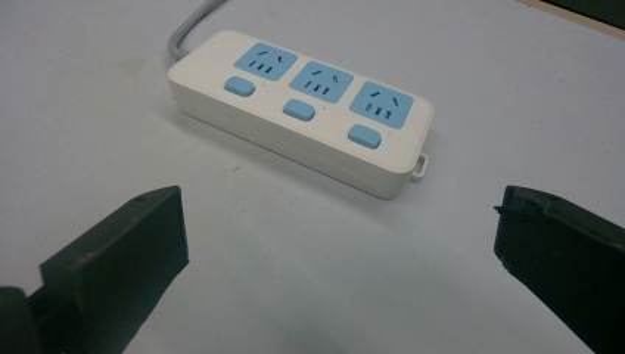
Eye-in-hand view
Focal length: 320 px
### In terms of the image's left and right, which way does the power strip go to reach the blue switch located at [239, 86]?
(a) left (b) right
(a)

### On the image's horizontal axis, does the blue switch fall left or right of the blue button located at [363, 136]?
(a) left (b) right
(a)

